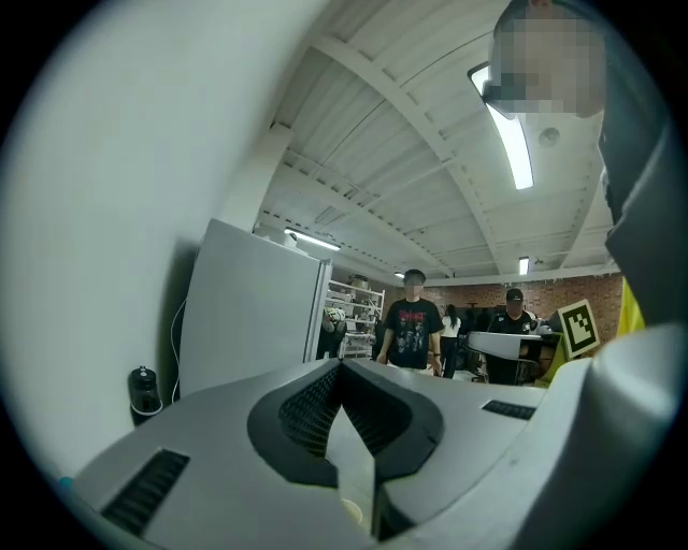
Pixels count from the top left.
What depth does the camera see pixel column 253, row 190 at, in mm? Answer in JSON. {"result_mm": 1090}
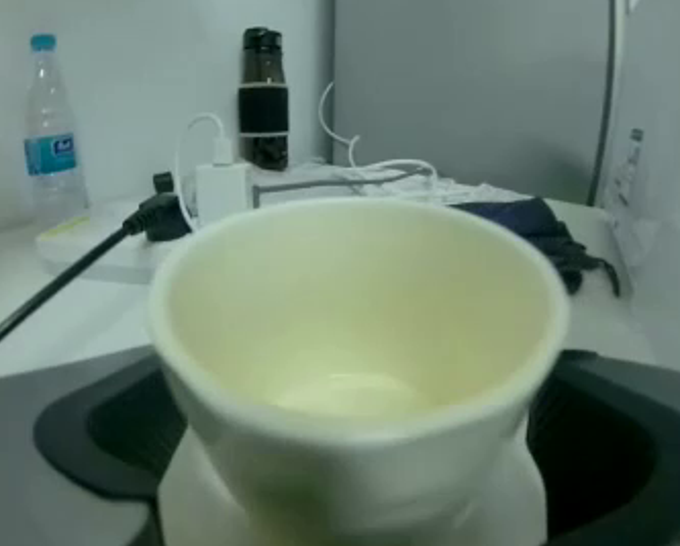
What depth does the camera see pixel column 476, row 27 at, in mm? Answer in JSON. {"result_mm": 382}
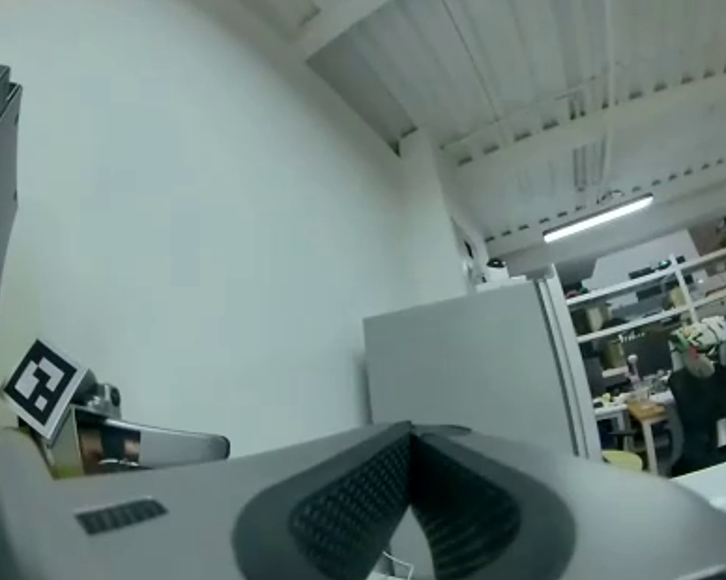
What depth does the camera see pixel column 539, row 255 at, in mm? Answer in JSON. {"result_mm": 3208}
